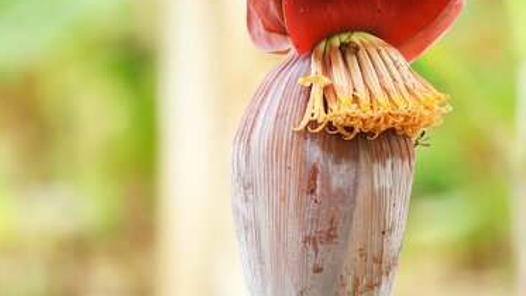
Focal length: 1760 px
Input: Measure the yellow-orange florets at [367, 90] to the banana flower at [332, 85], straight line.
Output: 1.9 cm
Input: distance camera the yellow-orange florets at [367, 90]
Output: 88.6 cm
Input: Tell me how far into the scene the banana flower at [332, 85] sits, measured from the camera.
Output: 87.9 cm
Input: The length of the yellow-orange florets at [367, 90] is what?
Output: 7.5 cm
